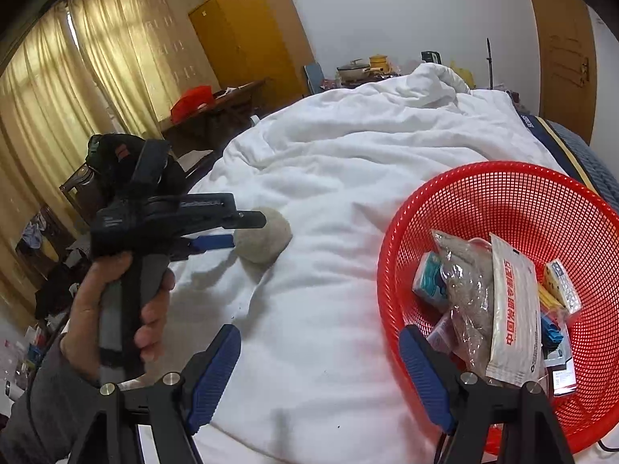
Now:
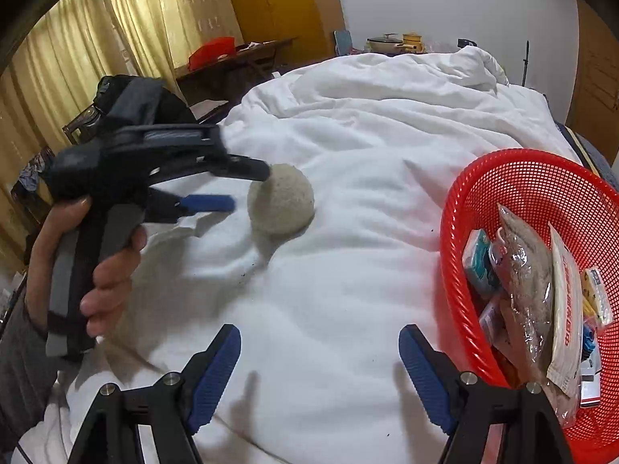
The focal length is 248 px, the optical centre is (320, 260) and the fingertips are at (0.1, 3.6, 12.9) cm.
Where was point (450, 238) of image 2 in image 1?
[384, 270]
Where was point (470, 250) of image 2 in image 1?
[421, 272]
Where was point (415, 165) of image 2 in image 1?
[366, 204]
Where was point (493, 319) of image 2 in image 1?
[447, 329]
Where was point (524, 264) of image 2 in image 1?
[459, 278]
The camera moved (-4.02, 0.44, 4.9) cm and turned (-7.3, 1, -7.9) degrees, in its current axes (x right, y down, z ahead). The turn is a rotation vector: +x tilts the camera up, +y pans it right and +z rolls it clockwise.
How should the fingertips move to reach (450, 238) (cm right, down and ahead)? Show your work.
Match in image 1: (384, 270)
Lens distortion: too large to triangulate
Depth by eye ≈ 15.6 cm
Right of the camera ≈ 9.1 cm
Down from the camera ≈ -1.6 cm
From the fingertips = (right, down, depth) − fingertips = (9.1, -1.6, 15.6) − (0.1, 3.6, 12.9) = (9.0, -5.2, 2.7) cm
Between the fingers? no
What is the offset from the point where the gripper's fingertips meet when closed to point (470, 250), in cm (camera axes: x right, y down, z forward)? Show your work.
Match in image 1: (421, 272)
Lens distortion: too large to triangulate
Depth by eye ≈ 20.1 cm
Right of the camera ≈ 14.1 cm
Down from the camera ≈ -1.0 cm
From the fingertips = (right, down, depth) − fingertips = (14.1, -1.0, 20.1) − (0.1, 3.6, 12.9) = (14.0, -4.6, 7.2) cm
Between the fingers? no
